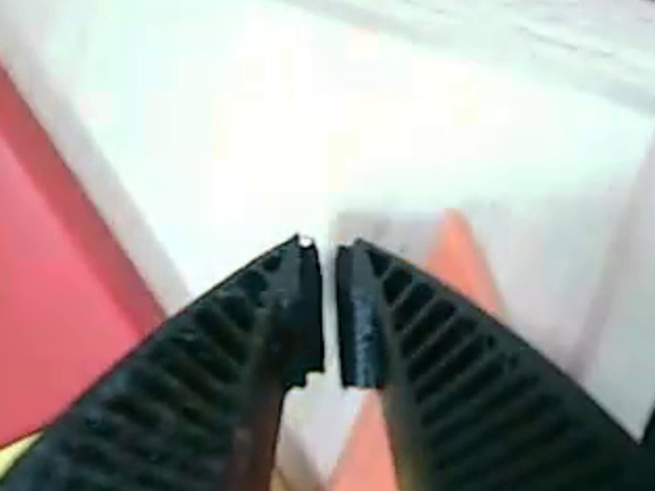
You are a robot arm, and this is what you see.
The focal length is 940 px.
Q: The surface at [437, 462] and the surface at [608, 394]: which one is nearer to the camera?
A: the surface at [437, 462]
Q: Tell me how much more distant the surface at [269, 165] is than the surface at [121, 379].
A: approximately 21 millimetres
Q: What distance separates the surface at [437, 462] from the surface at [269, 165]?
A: approximately 48 millimetres
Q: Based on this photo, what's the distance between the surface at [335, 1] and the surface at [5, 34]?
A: approximately 43 millimetres
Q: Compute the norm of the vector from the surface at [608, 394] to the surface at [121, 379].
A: approximately 65 millimetres
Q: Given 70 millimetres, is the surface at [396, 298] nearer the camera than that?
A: nope
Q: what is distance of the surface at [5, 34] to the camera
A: approximately 122 millimetres
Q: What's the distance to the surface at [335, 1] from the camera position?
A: approximately 115 millimetres
